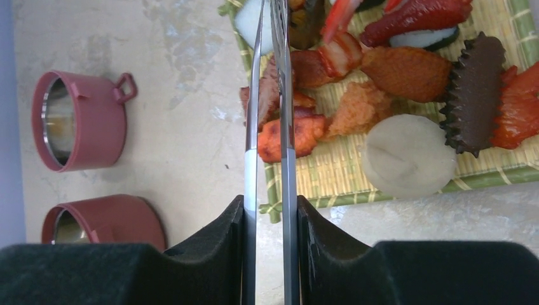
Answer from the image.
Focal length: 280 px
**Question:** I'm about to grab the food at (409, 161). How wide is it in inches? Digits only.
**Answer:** 2.1

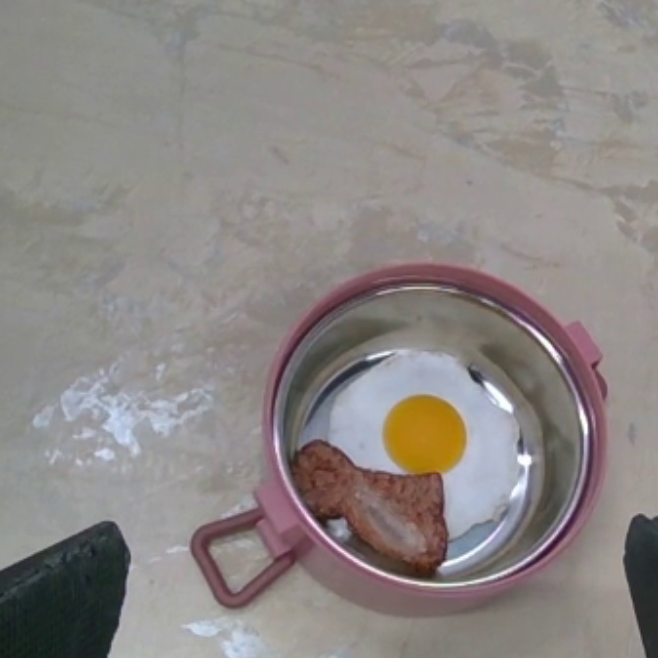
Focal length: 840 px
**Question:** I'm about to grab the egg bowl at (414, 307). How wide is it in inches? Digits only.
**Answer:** 5.4

